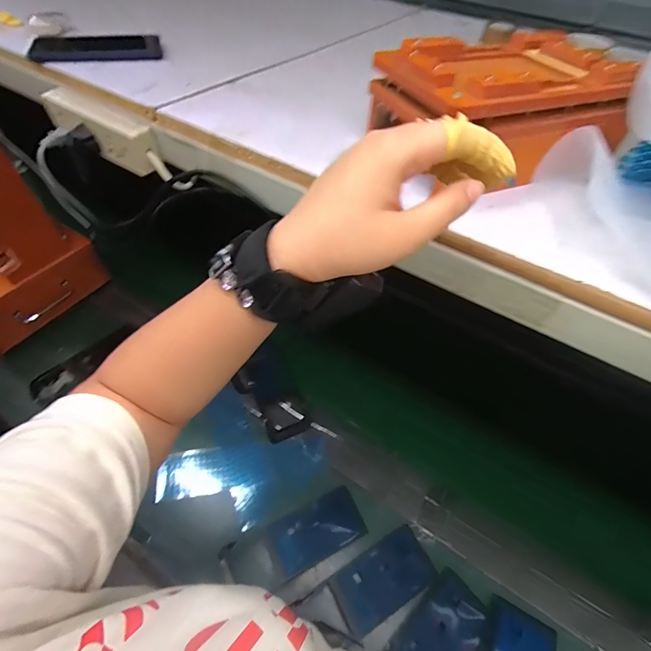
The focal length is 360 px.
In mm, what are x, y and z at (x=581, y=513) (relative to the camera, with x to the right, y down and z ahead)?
(383, 281, 539)

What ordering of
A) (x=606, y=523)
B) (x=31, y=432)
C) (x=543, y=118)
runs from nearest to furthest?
(x=31, y=432) < (x=543, y=118) < (x=606, y=523)

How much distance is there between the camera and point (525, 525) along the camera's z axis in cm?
56.6

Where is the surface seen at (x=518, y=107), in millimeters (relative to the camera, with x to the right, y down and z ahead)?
(156, -176, 291)

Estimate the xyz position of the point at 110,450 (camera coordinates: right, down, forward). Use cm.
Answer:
(-13.5, 7.9, 22.7)

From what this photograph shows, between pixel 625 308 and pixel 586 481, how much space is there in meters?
0.416

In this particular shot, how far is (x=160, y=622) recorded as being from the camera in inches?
7.06

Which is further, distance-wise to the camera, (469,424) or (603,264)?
(469,424)

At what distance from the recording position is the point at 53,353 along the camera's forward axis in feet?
2.567

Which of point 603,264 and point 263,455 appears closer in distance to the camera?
point 603,264

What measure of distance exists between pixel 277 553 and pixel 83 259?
663 millimetres

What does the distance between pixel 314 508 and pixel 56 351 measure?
2.130 feet

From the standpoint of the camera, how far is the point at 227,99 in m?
0.432

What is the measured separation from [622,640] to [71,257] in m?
1.104

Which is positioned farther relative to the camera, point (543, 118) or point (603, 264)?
point (543, 118)

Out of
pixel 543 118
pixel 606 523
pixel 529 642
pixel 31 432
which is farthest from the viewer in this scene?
pixel 606 523

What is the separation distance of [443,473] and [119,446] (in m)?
0.547

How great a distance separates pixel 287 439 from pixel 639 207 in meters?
0.567

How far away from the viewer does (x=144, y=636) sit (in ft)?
0.561

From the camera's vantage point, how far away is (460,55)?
0.330 meters

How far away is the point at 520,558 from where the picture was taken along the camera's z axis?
21.79 inches

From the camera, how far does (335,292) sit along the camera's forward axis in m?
0.645

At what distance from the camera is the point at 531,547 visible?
1.817 feet
